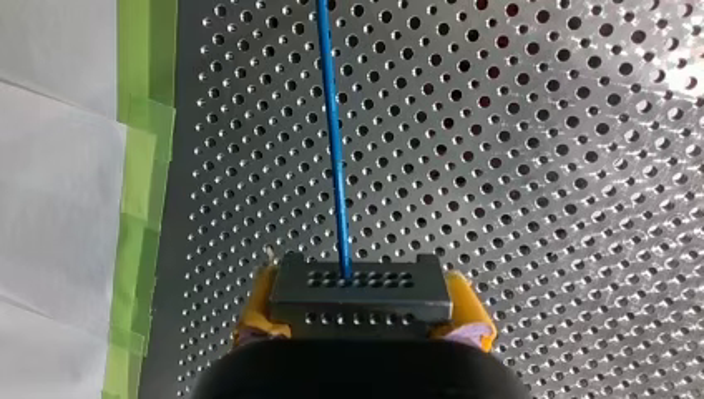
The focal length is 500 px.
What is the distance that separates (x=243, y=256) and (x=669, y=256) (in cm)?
33.3

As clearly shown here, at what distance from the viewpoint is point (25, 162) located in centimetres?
46.0

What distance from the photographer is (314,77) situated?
0.37 meters

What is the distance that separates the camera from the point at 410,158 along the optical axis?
1.230ft

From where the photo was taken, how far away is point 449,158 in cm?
36.9

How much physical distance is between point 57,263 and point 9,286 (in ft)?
0.27

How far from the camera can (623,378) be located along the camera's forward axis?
1.320 feet

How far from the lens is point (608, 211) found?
35.8cm

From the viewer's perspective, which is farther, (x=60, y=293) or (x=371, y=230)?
(x=60, y=293)

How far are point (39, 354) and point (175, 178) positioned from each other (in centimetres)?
29.4

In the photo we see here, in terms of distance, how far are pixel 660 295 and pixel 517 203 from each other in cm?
12.6

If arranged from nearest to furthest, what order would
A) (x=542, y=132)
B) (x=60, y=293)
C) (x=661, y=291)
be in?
(x=542, y=132)
(x=661, y=291)
(x=60, y=293)

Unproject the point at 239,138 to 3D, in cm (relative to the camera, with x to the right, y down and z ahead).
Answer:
(-9.1, -5.9, 39.9)

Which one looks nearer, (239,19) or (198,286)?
(239,19)

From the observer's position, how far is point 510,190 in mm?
367

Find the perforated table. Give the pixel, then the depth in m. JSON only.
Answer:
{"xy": [648, 67], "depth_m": 0.320}

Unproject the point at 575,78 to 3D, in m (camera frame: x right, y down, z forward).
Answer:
(0.147, -0.089, 0.333)

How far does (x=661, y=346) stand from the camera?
386 millimetres
